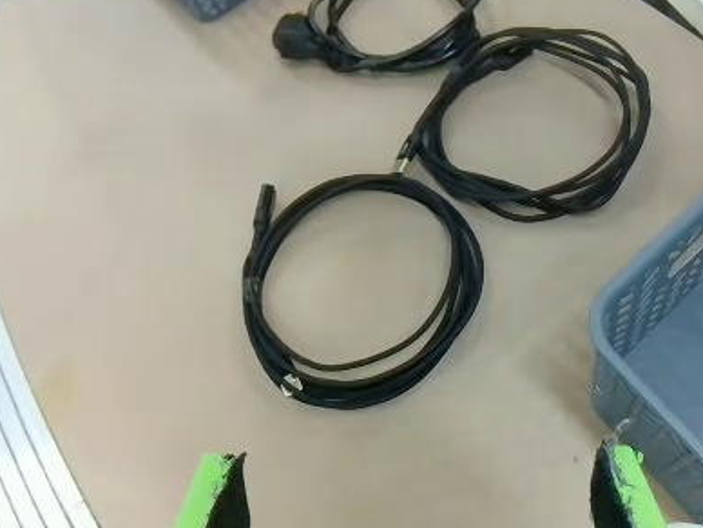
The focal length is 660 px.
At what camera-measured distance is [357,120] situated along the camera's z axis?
511 millimetres

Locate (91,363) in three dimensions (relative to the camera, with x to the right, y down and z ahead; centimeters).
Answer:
(-20.2, 7.5, 47.6)

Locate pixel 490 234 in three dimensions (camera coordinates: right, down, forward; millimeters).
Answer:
(94, -20, 441)

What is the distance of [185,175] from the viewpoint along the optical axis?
20.89 inches

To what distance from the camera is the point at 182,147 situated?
546mm

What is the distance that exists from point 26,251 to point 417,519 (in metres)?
0.410

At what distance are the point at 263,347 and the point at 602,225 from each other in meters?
0.244

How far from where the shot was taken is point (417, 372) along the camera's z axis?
40.2cm

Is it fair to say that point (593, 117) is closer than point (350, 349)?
No

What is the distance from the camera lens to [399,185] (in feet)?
1.521

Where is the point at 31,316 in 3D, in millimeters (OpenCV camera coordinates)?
(-273, 42, 511)

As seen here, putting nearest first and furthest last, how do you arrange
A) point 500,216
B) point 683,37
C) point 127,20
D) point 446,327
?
point 446,327, point 500,216, point 683,37, point 127,20

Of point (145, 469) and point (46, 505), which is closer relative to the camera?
point (145, 469)

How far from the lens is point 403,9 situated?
556 mm

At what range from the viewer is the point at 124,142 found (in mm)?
568

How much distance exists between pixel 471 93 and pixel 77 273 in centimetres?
35.3

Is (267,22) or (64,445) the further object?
(267,22)

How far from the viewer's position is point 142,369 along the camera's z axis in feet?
1.516

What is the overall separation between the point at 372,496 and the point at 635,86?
0.338m

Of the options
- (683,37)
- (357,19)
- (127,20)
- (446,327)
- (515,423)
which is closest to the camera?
(515,423)

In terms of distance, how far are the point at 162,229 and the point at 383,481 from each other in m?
0.266

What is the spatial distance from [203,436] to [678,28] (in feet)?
1.619

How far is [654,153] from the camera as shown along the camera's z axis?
0.437 meters
